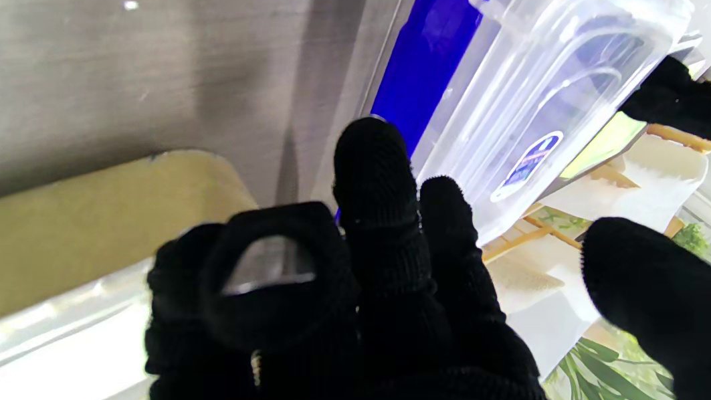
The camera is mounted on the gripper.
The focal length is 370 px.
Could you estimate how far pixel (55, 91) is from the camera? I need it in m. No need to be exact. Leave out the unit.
0.12
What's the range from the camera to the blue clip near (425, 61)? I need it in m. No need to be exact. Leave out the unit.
0.16
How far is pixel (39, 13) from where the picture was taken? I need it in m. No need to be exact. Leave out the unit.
0.11
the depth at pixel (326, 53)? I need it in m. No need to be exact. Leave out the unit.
0.17
